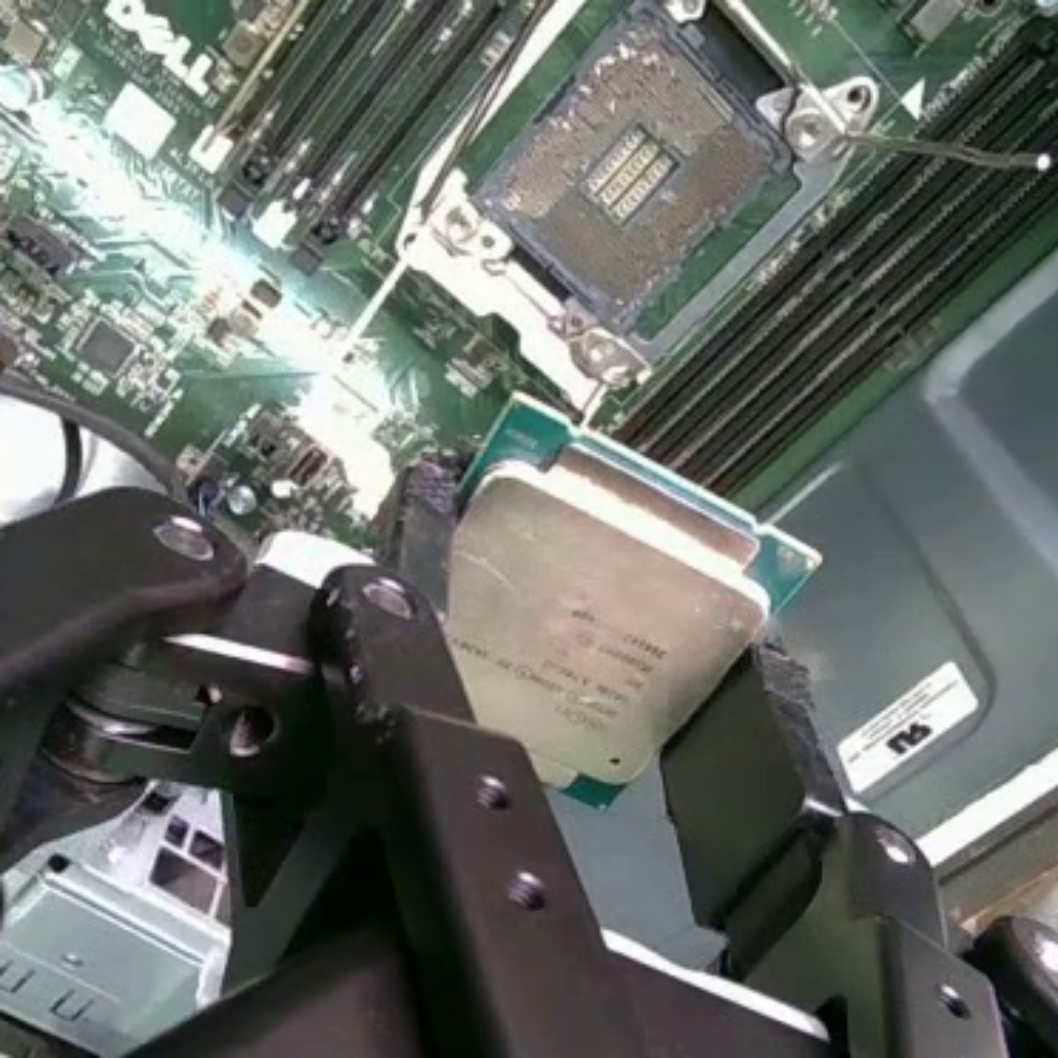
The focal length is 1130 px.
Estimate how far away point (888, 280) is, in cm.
28.0
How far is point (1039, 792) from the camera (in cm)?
18.4
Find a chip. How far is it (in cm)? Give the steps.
Pixel: (652, 152)
Opposite edges: (540, 259), (721, 78)
Apparent span = sqrt((721 - 540)**2 + (259 - 78)**2) = 256 px
Real span ~ 5.7 cm
Distance from the camera = focal length * real span / apparent span = 1130 * 5.7 / 256 = 25.2 cm
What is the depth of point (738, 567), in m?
0.15
